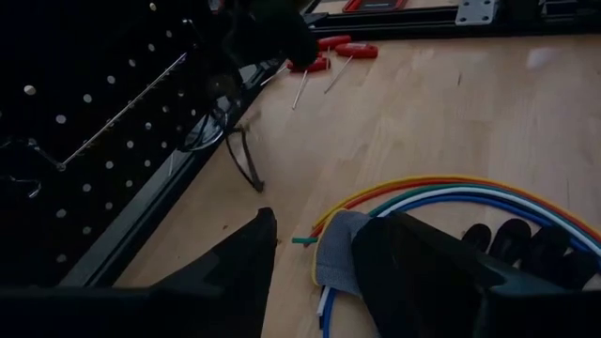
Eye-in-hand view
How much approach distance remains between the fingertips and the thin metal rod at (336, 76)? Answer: 16.5 inches
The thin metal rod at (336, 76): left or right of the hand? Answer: right
